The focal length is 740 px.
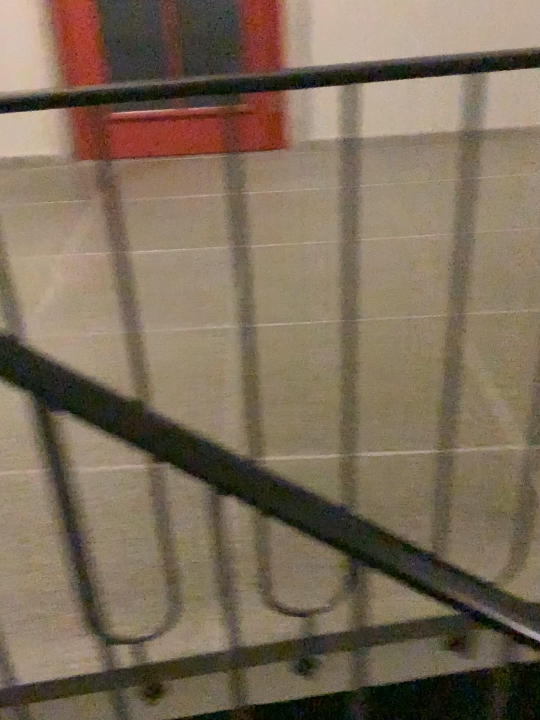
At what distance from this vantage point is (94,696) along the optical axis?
1284 millimetres

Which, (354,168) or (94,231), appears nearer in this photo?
(94,231)

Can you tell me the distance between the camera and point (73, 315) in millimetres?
2411

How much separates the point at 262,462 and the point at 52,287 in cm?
131

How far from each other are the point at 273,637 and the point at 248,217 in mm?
2183

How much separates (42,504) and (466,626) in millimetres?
925

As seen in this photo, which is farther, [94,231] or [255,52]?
[255,52]

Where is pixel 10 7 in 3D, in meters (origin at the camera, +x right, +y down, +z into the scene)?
(-1.30, -1.78, 3.74)

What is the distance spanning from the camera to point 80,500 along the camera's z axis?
160cm

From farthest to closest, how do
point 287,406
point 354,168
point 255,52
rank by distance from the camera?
point 255,52, point 354,168, point 287,406

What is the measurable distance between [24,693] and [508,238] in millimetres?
2416

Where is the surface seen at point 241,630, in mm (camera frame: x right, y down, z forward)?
(-50, 480, 1312)

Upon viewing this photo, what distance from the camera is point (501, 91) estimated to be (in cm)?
426

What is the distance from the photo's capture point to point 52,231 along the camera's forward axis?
3144 mm

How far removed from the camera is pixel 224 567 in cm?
140

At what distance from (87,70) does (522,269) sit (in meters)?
2.54

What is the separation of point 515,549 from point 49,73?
11.5ft

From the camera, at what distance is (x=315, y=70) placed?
104 cm

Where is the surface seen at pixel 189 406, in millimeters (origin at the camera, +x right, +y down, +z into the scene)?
(-207, 118, 1899)

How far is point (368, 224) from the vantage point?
305 cm

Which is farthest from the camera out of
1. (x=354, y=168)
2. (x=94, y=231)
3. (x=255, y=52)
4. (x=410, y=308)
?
(x=255, y=52)

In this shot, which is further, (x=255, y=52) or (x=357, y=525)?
(x=255, y=52)

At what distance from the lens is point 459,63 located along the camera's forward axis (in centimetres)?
98
